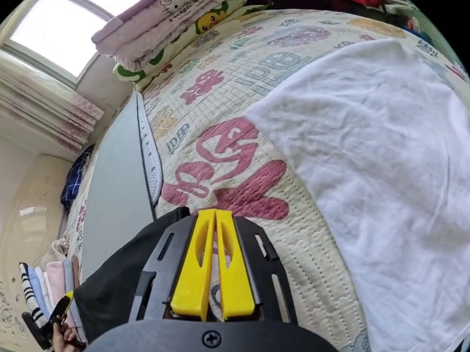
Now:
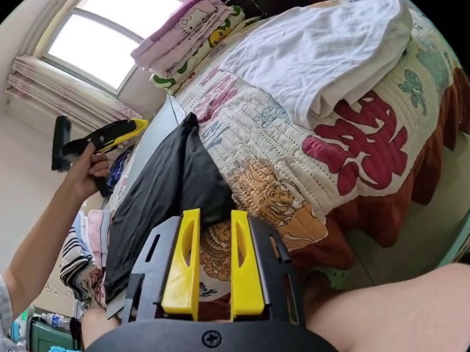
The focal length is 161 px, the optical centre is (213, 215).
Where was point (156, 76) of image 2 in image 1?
[121, 68]
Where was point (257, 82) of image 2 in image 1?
[359, 279]
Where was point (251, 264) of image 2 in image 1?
moved
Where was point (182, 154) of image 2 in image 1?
out of view
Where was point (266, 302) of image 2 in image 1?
on the gripper
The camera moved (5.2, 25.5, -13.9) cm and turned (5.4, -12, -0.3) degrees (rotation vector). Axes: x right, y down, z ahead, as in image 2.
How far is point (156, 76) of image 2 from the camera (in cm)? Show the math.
Same point in image 1: (121, 68)
Lens distortion: too large to triangulate
Depth: about 84.5 cm
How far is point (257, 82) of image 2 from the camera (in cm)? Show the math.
Same point in image 1: (359, 279)
Lens distortion: too large to triangulate
Depth: about 19.2 cm
